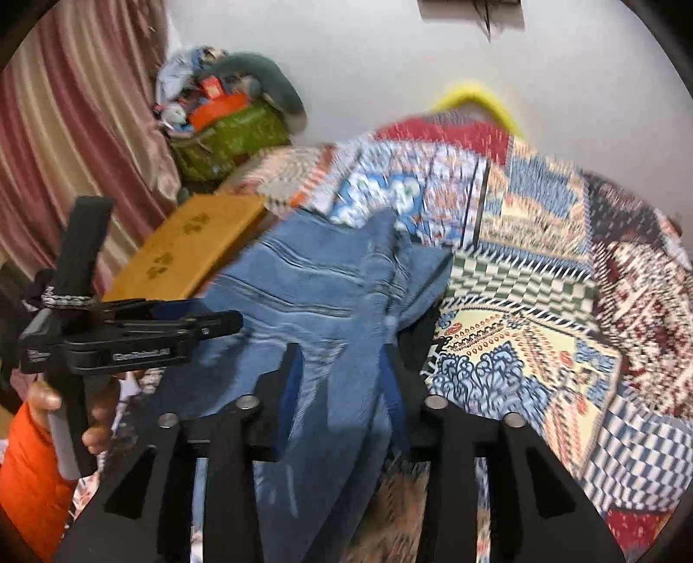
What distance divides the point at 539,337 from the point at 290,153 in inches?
31.76

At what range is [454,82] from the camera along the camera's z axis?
0.783m

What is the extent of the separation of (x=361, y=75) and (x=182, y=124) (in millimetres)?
946

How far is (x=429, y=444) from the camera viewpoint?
0.064m

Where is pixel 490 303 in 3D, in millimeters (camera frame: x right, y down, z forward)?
(134, 13, 210)

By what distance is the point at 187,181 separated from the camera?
1340 millimetres

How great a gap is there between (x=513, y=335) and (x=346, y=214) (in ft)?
0.917

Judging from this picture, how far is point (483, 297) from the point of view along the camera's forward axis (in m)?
0.221

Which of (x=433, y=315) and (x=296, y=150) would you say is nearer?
(x=433, y=315)

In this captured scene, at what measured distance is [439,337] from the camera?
0.208 meters

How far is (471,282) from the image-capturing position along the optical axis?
0.248 meters

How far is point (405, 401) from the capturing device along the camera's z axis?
0.264 ft

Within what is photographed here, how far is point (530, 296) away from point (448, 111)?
1.418 feet

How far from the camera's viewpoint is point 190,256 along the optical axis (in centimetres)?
47.8

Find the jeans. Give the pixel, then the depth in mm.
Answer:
(312, 277), 245 mm

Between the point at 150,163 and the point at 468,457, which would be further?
the point at 150,163

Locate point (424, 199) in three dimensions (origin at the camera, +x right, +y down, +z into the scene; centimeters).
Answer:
(12.1, -12.8, 35.5)

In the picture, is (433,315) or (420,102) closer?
(433,315)
